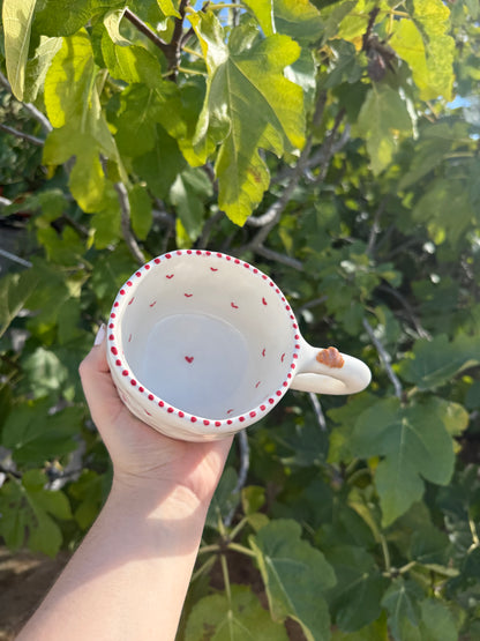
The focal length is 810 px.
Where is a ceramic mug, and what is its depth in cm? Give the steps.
Pixel: (214, 347)
Edges: (110, 323), (368, 381)
Span in pixels = √((368 - 110)² + (381 - 323)²) = 264 px
Physical span ≈ 13.0 cm
Distance = focal length × physical span / span in pixels = 810 × 13.0 / 264 = 39.9 cm
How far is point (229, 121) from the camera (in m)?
0.365
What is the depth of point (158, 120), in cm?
42.2
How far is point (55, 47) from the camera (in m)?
0.349
